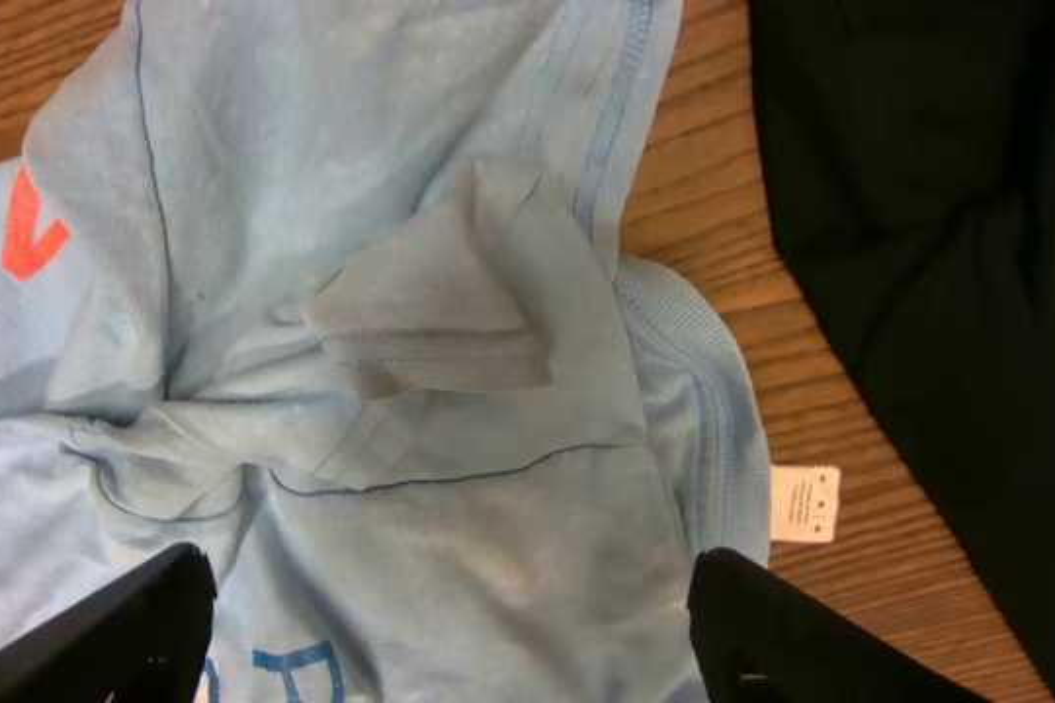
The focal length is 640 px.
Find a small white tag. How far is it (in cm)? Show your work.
Position in the image: (803, 485)
Edges: (773, 503), (839, 505)
Size in pixels = sqrt((839 - 773)^2 + (505 - 503)^2) = 66 px
Actual size ≈ 2.2 cm
Distance from the camera = focal length * actual size / size in pixels = 640 * 2.2 / 66 = 21.3 cm
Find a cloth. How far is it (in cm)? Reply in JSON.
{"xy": [266, 330], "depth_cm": 19.2}
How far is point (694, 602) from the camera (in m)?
0.095
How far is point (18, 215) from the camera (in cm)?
19.2
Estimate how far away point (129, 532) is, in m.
0.198
